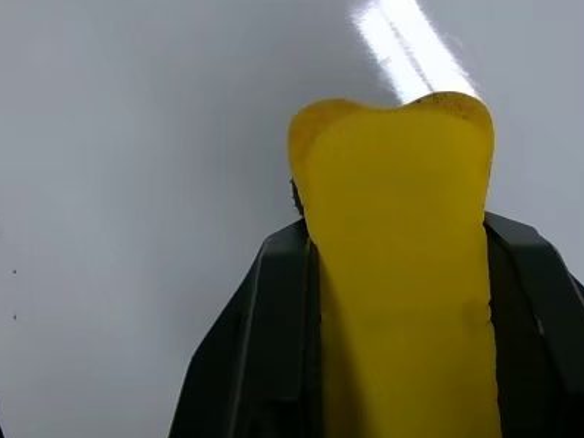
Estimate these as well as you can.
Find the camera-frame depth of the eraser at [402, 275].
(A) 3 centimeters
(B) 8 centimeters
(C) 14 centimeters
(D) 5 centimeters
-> B
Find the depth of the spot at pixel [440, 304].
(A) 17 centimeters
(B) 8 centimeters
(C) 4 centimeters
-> B
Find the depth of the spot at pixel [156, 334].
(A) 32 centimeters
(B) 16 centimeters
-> B
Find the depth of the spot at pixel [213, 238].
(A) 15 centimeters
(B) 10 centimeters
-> A
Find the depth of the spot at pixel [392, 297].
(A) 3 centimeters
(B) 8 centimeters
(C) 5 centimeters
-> B
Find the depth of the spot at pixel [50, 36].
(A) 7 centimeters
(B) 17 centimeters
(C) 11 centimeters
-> B
